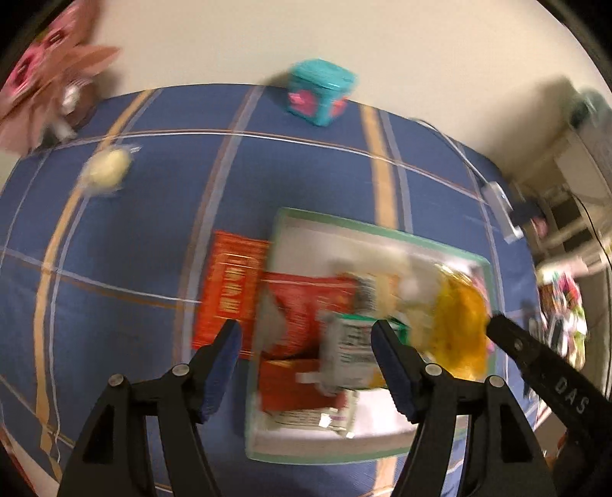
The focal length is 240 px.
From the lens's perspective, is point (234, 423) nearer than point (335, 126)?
Yes

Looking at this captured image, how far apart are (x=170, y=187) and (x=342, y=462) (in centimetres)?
33.8

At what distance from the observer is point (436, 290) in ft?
0.840

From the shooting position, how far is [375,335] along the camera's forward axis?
102mm

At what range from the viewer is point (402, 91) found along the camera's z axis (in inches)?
13.72

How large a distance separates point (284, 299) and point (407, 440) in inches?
8.36

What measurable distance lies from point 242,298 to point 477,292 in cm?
21.0

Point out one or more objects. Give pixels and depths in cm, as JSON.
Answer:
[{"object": "orange-red sachet", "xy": [229, 291], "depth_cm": 20.2}]

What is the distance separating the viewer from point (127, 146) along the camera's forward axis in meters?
0.251

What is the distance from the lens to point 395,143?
0.348 metres

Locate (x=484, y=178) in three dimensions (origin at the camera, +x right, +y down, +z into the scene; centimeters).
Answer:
(37.3, -15.3, 37.6)

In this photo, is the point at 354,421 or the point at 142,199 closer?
the point at 354,421

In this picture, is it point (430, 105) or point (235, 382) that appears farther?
point (430, 105)

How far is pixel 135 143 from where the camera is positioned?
0.836ft

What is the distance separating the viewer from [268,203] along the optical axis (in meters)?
0.254

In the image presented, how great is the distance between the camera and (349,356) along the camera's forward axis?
0.140 m

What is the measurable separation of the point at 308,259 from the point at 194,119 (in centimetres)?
27.3

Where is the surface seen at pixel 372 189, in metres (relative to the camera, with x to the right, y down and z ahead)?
(0.087, -0.078, 0.293)
